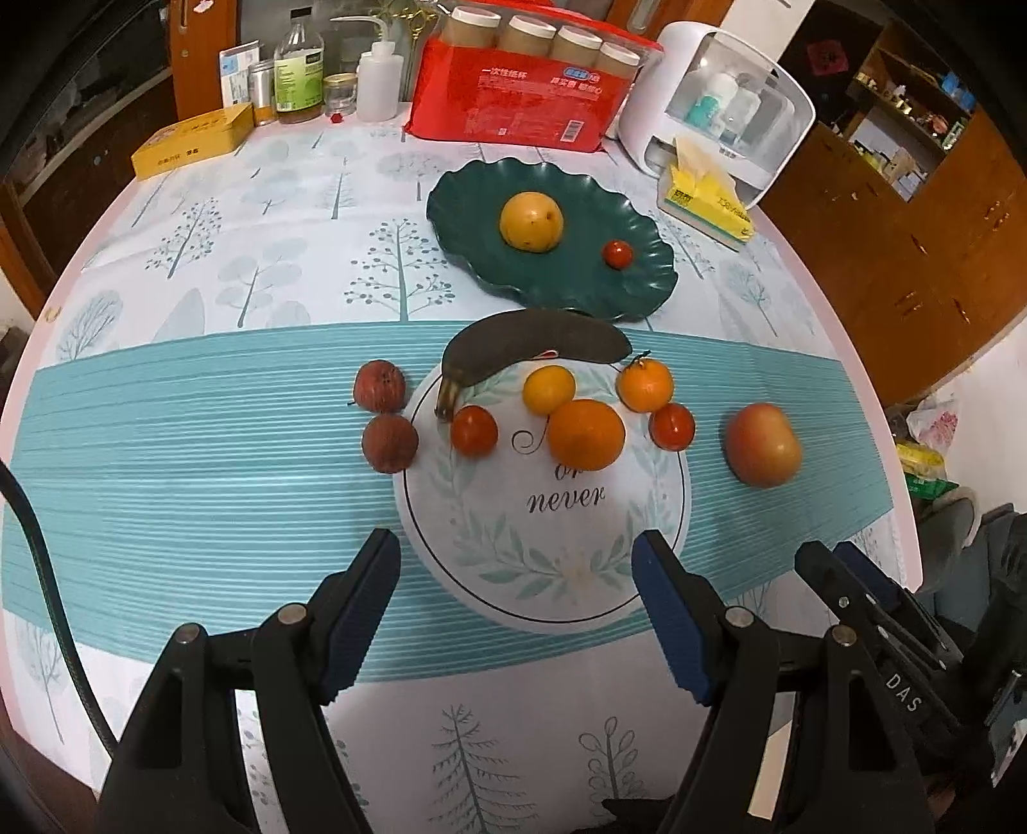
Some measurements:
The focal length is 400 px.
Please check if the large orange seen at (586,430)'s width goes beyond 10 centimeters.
Nope.
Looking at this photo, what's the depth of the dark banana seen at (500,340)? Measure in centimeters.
24.4 centimeters.
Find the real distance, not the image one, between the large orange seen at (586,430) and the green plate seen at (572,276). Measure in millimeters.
166 millimeters.
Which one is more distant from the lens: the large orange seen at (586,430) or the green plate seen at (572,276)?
The green plate.
